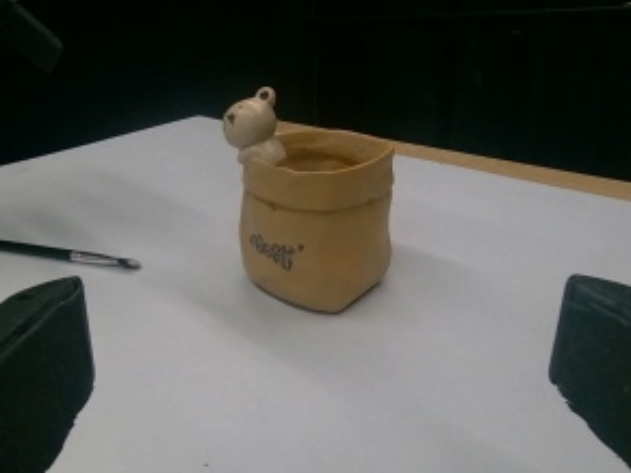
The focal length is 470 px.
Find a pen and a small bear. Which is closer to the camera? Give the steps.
Pen: at (83, 257), depth: about 31.5 cm
Small bear: at (250, 120), depth: about 22.5 cm
Depths: 22.5 < 31.5
Closer to the camera: small bear
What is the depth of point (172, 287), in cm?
28.0
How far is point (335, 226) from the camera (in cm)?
22.0
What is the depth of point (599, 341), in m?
0.075
